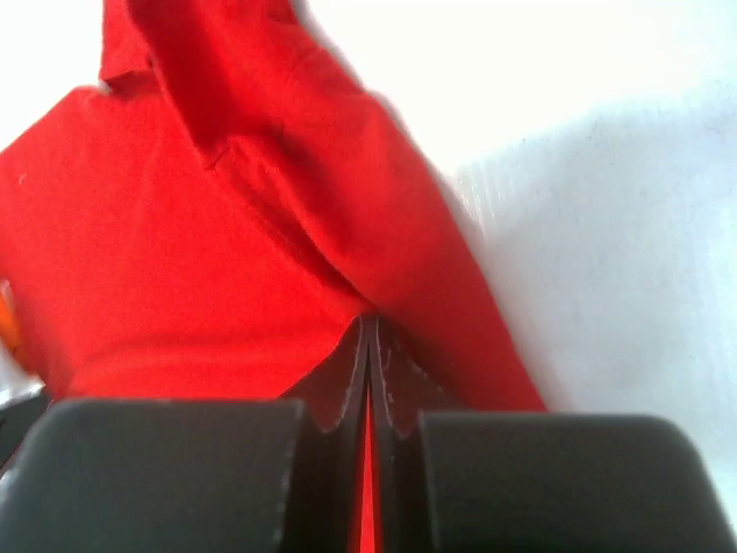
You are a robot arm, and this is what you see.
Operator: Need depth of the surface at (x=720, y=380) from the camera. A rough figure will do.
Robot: It's about 10cm away.
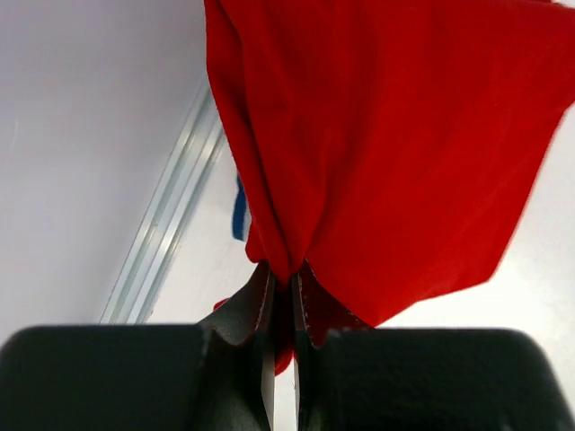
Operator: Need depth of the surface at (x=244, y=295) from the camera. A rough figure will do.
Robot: It's about 10cm away.
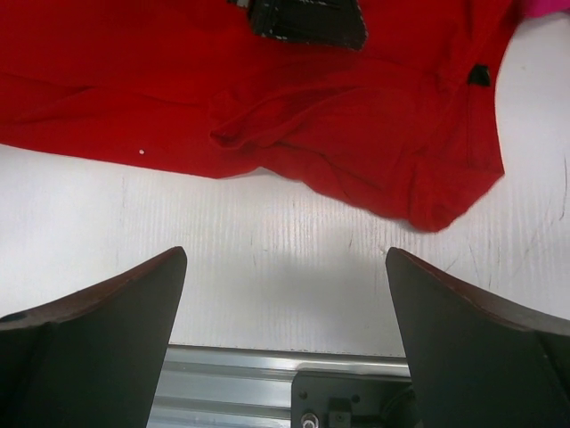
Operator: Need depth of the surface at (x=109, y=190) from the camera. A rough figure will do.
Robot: It's about 34cm away.
